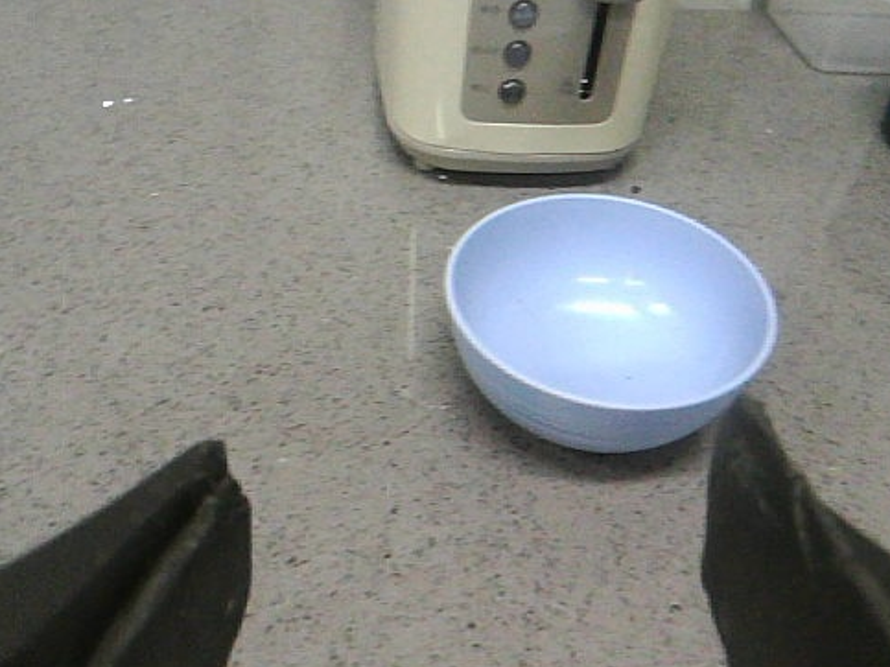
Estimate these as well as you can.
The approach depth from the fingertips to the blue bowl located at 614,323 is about 287mm.
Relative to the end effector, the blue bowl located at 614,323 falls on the right.
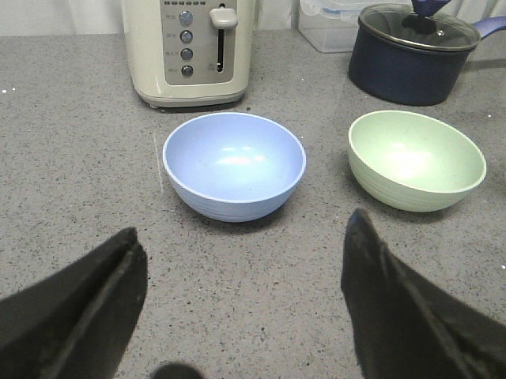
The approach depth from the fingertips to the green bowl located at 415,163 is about 320mm.
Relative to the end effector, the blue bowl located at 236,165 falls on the left.
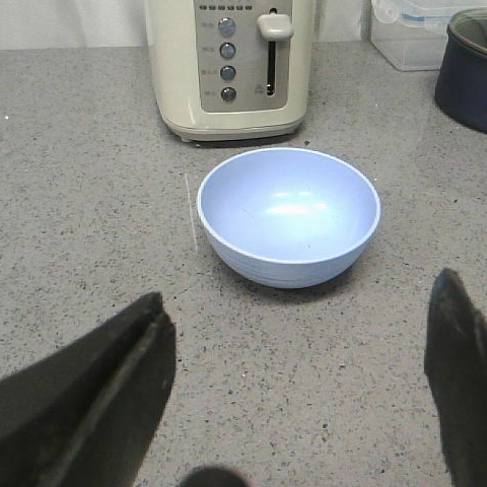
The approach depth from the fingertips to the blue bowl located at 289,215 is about 294mm.
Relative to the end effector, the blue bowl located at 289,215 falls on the left.
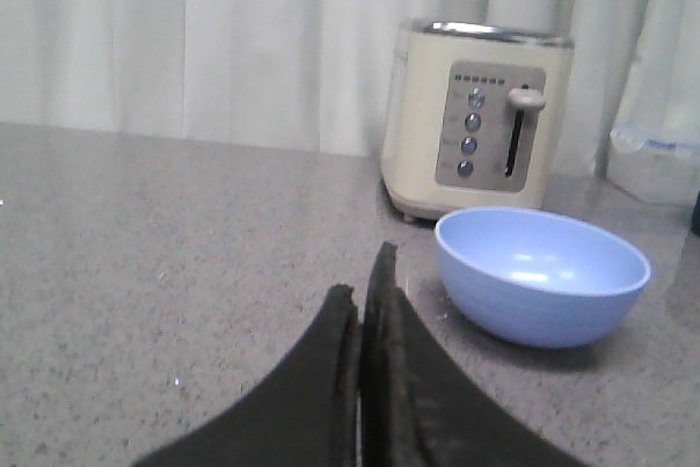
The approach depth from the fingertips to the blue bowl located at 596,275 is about 248mm.
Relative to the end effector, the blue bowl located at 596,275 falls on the right.
